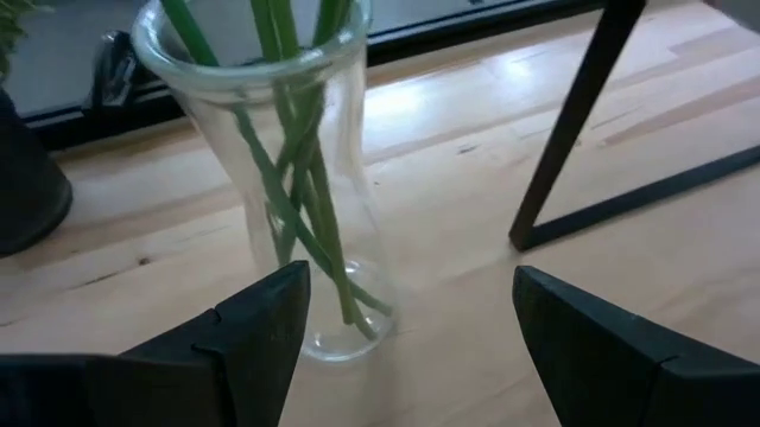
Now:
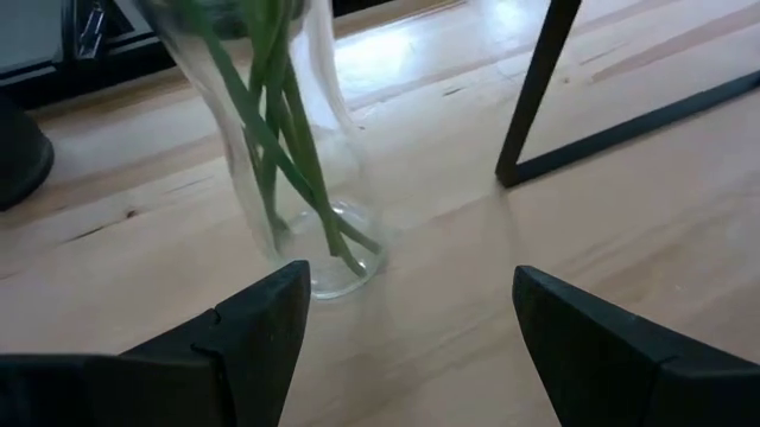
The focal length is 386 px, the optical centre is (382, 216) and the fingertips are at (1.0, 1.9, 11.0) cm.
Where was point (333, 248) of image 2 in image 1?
[346, 314]
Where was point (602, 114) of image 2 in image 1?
[617, 179]
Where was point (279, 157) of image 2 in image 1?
[299, 228]
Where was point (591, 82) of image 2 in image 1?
[604, 146]
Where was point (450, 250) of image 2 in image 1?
[462, 316]
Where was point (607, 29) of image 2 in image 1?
[619, 93]
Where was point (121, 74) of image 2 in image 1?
[146, 118]
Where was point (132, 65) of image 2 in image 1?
[156, 112]
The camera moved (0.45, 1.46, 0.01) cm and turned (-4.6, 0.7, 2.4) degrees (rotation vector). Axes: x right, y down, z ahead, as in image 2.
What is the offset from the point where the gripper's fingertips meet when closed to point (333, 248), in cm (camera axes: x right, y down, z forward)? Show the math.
Match in image 1: (346, 314)
Lens distortion: small
With the camera's turn undone = (346, 314) rotated by (4.6, -0.7, -2.4) degrees = (345, 283)
Parallax in y = 283 - 248 = 35 px
Pixels from centre = 283 - 216 = 67 px
Depth = (focal length · move down - pixels from centre · move ahead) / parallax = (386 · 1.46 - 67 · 0.01) / 35 = (563.56 - 0.67) / 35 = 562.89 / 35 = 16.1 cm
Right of the camera = (x - centre x) · depth / focal length = (333 - 382) · 16.1 / 386 = -2.0 cm
Down from the camera = (y - centre y) · depth / focal length = (248 - 216) · 16.1 / 386 = 1.3 cm
From the fingertips = (right, down, depth) - fingertips = (-2.0, 1.3, 16.1) - (1.0, 1.9, 11.0) = (-3.0, -0.6, 5.1) cm
Between the fingers? no
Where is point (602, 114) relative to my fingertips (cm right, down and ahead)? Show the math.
Match in image 1: (617, 179)
Lens distortion: small
With the camera's turn undone = (617, 179) rotated by (4.6, -0.7, -2.4) degrees = (611, 138)
Parallax in y = 138 - 114 = 24 px
Pixels from centre = 138 - 216 = -78 px
Depth = (focal length · move down - pixels from centre · move ahead) / parallax = (386 · 1.46 - (-78) · 0.01) / 24 = (563.56 - (-0.78)) / 24 = 564.34 / 24 = 23.5 cm
Right of the camera ≈ 13.6 cm
Down from the camera ≈ -6.3 cm
From the fingertips = (right, down, depth) - fingertips = (13.6, -6.3, 23.5) - (1.0, 1.9, 11.0) = (12.6, -8.2, 12.5) cm
Between the fingers? no
